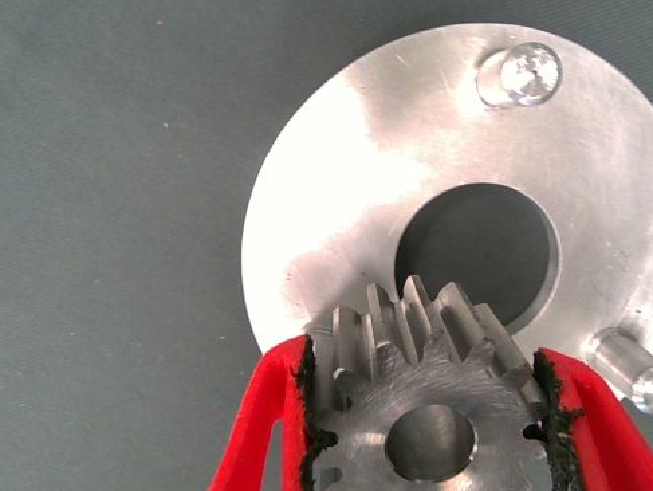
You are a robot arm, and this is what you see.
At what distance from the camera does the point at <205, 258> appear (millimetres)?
About 152 mm from the camera.
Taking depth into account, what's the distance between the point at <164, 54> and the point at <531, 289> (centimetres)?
12.4 cm or so.
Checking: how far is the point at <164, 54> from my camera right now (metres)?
It's roughly 0.139 m from the lens.
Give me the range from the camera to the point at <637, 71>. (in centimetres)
The point at <637, 71> sits about 14.2 cm away.
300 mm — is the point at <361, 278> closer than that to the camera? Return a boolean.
True
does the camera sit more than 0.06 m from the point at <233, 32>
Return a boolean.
True
